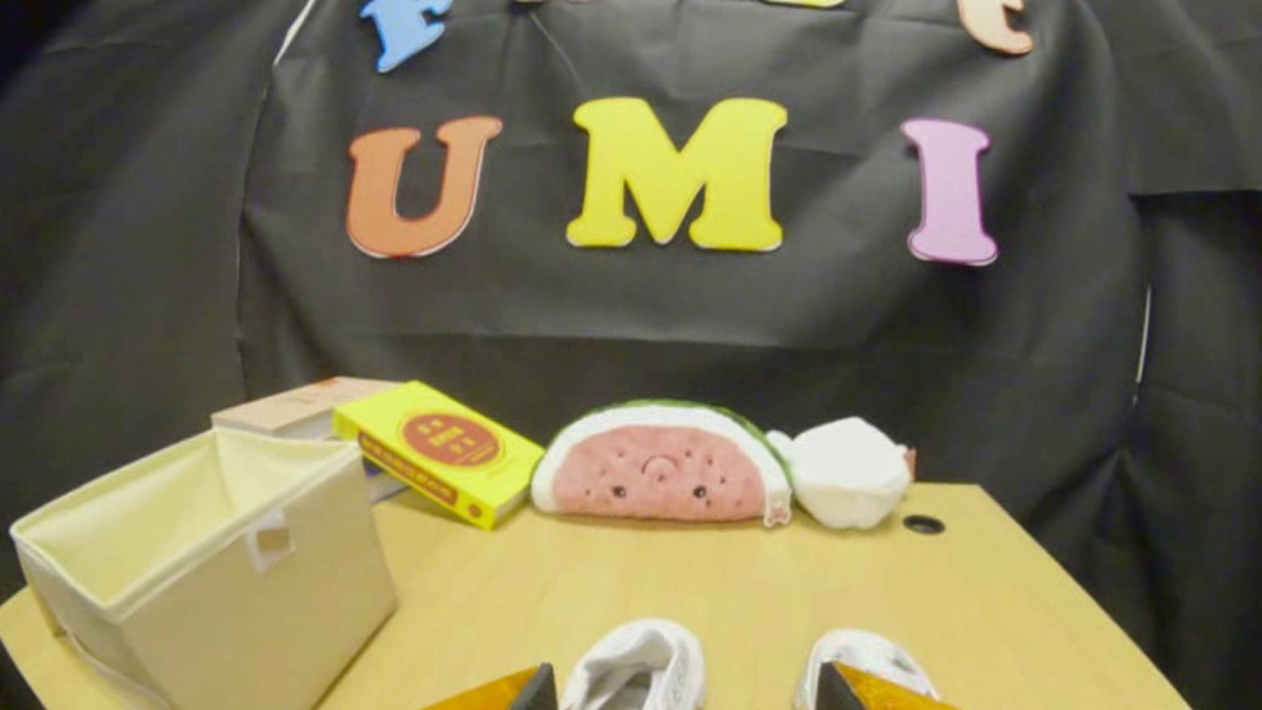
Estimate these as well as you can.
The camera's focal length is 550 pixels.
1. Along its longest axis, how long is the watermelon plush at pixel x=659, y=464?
27.3 cm
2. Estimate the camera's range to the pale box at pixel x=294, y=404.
60.2 cm
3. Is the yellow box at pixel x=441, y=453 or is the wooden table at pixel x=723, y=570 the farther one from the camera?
the yellow box
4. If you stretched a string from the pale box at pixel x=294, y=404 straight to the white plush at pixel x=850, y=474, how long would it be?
74.6 cm
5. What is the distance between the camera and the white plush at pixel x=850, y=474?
59.4 cm
